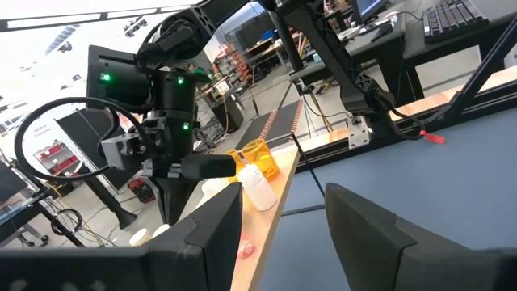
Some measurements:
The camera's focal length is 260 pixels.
> For alignment with the bottle located at (257, 187), is a rightward move of the end effector required?
a) Yes b) No
b) No
> What is the depth gap between the gripper fingertips and the bottle located at (257, 187), along the approach direction only?
a) 223 millimeters b) 372 millimeters
a) 223 millimeters
